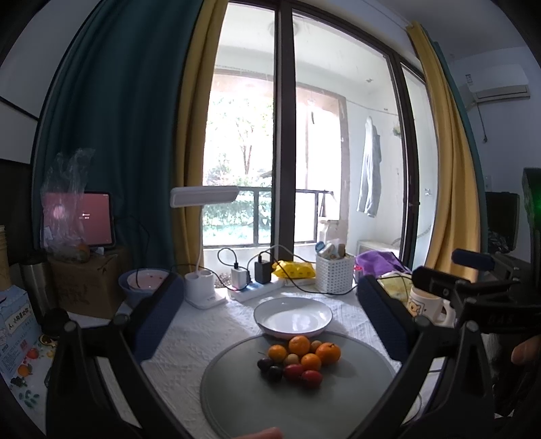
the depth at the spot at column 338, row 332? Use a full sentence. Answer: In this image, the depth of the spot at column 338, row 332 is roughly 15 inches.
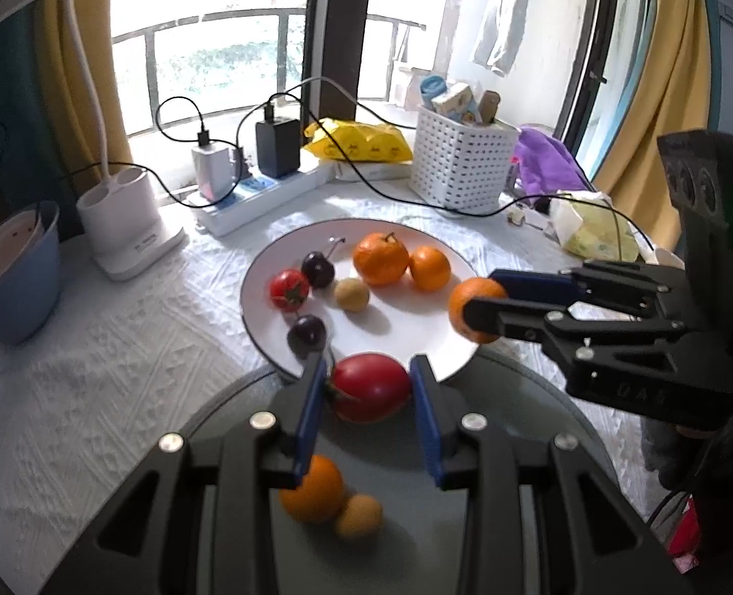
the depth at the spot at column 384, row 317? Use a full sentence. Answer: In this image, the depth of the spot at column 384, row 317 is roughly 9 inches.
